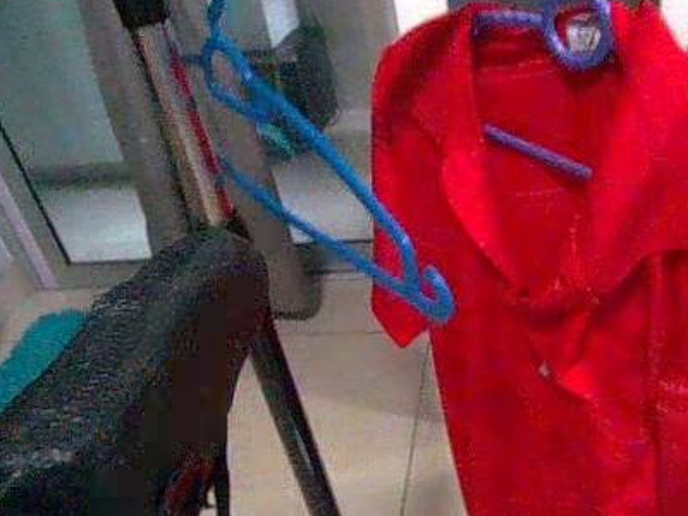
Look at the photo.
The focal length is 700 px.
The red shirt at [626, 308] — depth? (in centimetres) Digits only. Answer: 36.6
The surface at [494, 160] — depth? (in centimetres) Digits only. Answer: 40.6
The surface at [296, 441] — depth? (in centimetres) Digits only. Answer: 51.2
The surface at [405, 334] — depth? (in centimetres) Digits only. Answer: 57.3
